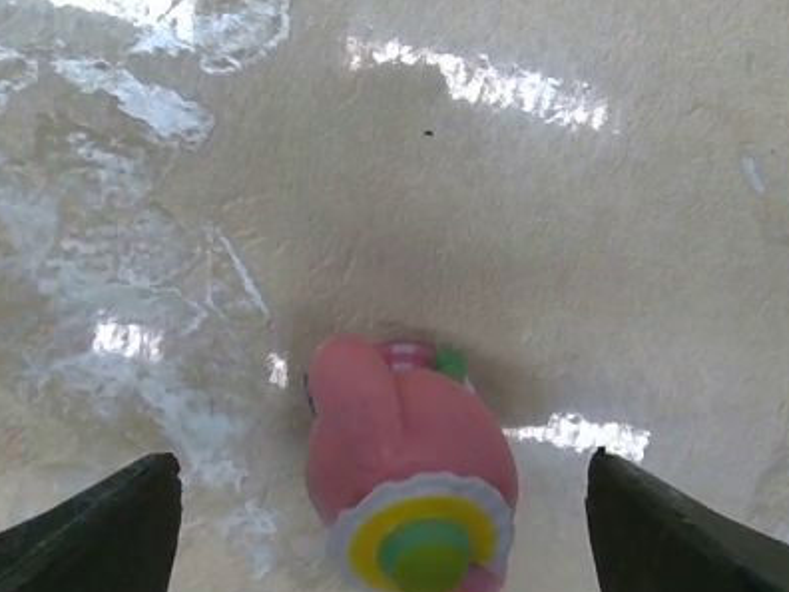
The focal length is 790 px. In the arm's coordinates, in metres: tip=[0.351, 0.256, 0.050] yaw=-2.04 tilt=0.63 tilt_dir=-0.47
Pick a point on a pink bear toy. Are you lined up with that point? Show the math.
Pink bear toy: pixel (409, 459)
Spot straight below the gripper: (380, 471)
Gap right in the image ~ 0.005 m
Gap up in the image ~ 0.008 m
Image right, in the arm's axes = (cos(yaw), sin(yaw)) = (cos(-2.04), sin(-2.04)) = (-0.452, -0.892)
Image up, in the arm's axes = (-sin(yaw), cos(yaw)) = (0.892, -0.452)
Move = gap right * image right + gap up * image up = 0.005 * (-0.452, -0.892) + 0.008 * (0.892, -0.452) = (0.005, -0.008) m
New position = tip + move = (0.351, 0.256) + (0.005, -0.008) = (0.356, 0.248) m
Length of the move = sqrt(0.005**2 + (-0.008)**2) = 0.009 m
Lined up (within 0.02 m)? 0.009 < 0.02, so yes
